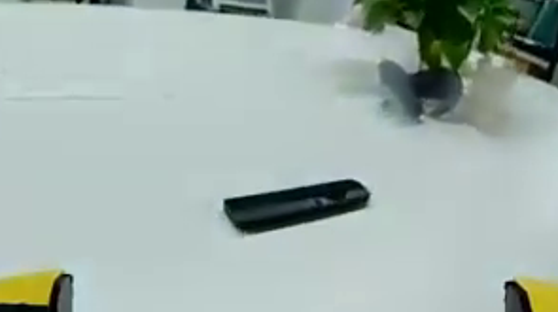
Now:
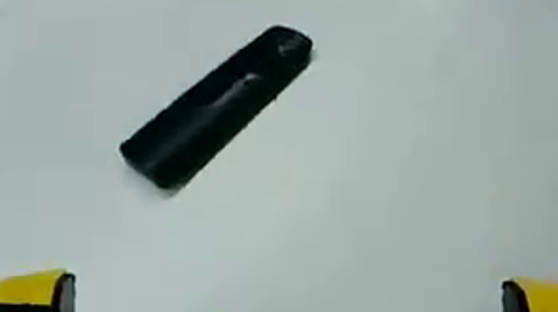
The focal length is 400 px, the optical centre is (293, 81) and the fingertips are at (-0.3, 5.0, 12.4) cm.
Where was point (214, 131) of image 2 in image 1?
[289, 217]
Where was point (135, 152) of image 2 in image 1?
[233, 206]
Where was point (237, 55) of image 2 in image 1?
[319, 185]
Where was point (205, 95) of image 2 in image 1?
[290, 196]
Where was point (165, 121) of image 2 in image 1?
[260, 199]
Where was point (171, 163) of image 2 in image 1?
[255, 222]
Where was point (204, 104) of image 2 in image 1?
[287, 201]
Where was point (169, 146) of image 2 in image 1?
[256, 212]
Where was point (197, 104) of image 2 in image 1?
[283, 199]
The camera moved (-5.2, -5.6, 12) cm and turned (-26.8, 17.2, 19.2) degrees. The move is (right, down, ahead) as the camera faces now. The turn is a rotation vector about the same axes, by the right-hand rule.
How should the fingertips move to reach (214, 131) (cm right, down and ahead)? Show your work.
Match in image 1: (289, 217)
Lens distortion: too large to triangulate
Depth by eye ≈ 22.4 cm
Right of the camera = (x − centre x) × depth / focal length = (214 − 293) × 22.4 / 400 = -4.4 cm
Down from the camera = (y − centre y) × depth / focal length = (131 − 81) × 22.4 / 400 = 2.8 cm
From the fingertips = (right, down, depth) − fingertips = (-4.4, 2.8, 22.4) − (-0.3, 5.0, 12.4) = (-4.1, -2.2, 10.0) cm
Between the fingers? no
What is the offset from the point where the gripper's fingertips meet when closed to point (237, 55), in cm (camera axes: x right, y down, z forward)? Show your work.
Match in image 1: (319, 185)
Lens distortion: too large to triangulate
Depth by eye ≈ 27.3 cm
Right of the camera = (x − centre x) × depth / focal length = (237 − 293) × 27.3 / 400 = -3.8 cm
Down from the camera = (y − centre y) × depth / focal length = (55 − 81) × 27.3 / 400 = -1.8 cm
From the fingertips = (right, down, depth) − fingertips = (-3.8, -1.8, 27.3) − (-0.3, 5.0, 12.4) = (-3.5, -6.8, 14.9) cm
Between the fingers? no
